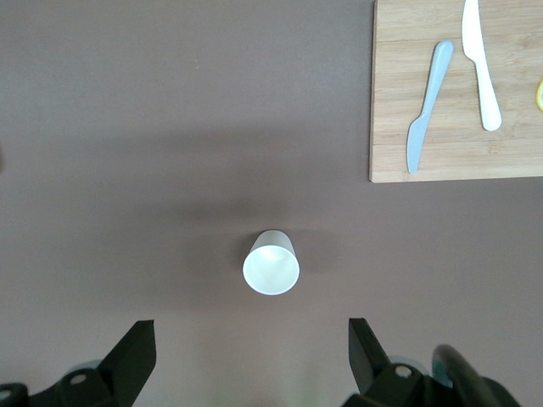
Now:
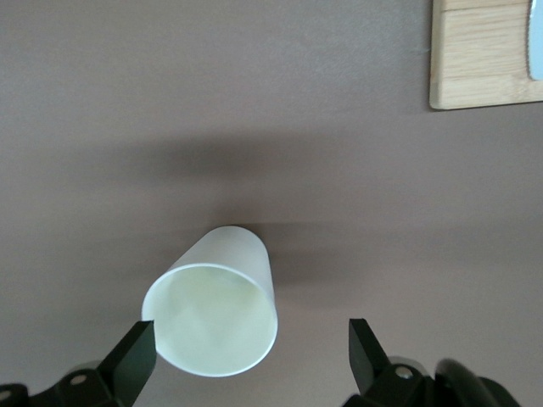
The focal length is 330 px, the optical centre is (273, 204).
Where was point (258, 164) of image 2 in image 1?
[289, 201]
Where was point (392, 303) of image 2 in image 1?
[350, 271]
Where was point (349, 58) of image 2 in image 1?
[333, 158]
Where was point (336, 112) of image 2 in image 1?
[326, 180]
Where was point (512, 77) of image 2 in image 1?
[402, 172]
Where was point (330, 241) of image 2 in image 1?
[321, 239]
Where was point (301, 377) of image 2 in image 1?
[303, 310]
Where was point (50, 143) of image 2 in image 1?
[190, 187]
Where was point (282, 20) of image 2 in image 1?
[304, 141]
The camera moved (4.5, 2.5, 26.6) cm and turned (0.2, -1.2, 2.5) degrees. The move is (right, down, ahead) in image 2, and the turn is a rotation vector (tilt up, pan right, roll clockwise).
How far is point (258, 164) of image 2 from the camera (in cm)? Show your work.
Match in image 1: (289, 201)
Lens distortion: small
With the camera's turn undone = (289, 201) rotated by (-0.2, 1.2, -2.5) degrees = (296, 201)
Disparity in x = 296 - 258 = 38 px
Pixels from centre = 296 - 273 = 23 px
Depth = (focal length * move right - pixels from centre * move ahead) / disparity = (330 * 4.5 - 23 * 26.6) / 38 = (1485 - 611.8) / 38 = 873.2 / 38 = 23.0 cm
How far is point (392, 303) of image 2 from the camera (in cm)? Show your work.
Match in image 1: (350, 271)
Lens distortion: small
With the camera's turn undone = (350, 271) rotated by (-0.2, 1.2, -2.5) degrees = (360, 269)
Disparity in y = 269 - 303 = -34 px
Pixels from centre = 269 - 204 = 65 px
Depth = (focal length * move down - pixels from centre * move ahead) / disparity = (330 * 2.5 - 65 * 26.6) / (-34) = (825 - 1729) / (-34) = -904 / (-34) = 26.6 cm
